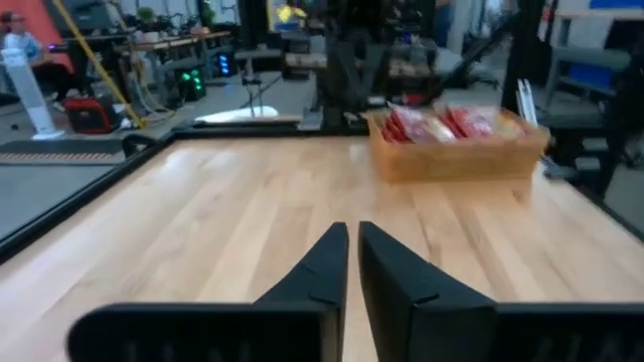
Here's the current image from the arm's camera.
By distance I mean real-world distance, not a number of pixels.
- dist pixel x=140, y=293 to pixel x=204, y=248: 8.2 cm
- dist pixel x=559, y=70 to pixel x=165, y=183: 392.2 cm
- dist pixel x=94, y=104 to pixel x=377, y=281: 424.9 cm
- pixel x=94, y=104 camera distance: 342.9 cm
- deeper of pixel x=377, y=281 and pixel x=204, y=248: pixel x=204, y=248
- pixel x=140, y=293/pixel x=559, y=70 farther from lens: pixel x=559, y=70
- shallower of pixel x=165, y=183 and pixel x=40, y=324: pixel x=40, y=324
